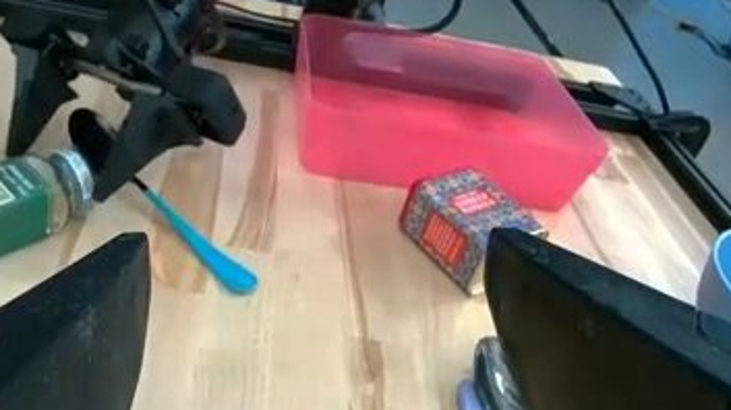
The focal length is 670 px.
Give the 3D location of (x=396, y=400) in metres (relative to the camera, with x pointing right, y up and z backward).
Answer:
(0.016, -0.111, -0.398)

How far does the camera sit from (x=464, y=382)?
0.42 m

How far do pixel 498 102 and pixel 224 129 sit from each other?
37.4 cm

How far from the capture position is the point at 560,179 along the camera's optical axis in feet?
1.91

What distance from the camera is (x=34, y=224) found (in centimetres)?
39.0

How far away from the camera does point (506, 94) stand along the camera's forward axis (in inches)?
28.21

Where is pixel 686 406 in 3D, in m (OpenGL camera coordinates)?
(0.033, -0.021, -0.077)

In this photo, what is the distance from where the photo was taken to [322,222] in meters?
0.51

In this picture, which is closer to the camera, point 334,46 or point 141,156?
point 141,156

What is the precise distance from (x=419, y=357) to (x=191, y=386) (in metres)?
0.14

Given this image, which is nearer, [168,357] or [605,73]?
[168,357]

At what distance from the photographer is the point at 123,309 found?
8.8 centimetres

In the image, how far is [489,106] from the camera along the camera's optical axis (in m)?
0.72

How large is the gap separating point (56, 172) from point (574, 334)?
38.1 cm

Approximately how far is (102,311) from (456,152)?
0.48 meters

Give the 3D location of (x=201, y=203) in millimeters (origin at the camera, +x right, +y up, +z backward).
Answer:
(-119, 1, -481)

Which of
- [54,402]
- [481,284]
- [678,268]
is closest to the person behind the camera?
[54,402]

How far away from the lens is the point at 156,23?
417mm

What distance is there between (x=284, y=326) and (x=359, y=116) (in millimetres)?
179

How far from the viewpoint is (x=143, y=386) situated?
35.2 cm

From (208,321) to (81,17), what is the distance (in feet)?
1.28

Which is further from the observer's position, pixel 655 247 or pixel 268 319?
pixel 655 247

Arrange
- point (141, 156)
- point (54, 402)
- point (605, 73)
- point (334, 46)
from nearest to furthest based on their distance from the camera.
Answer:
point (54, 402), point (141, 156), point (334, 46), point (605, 73)
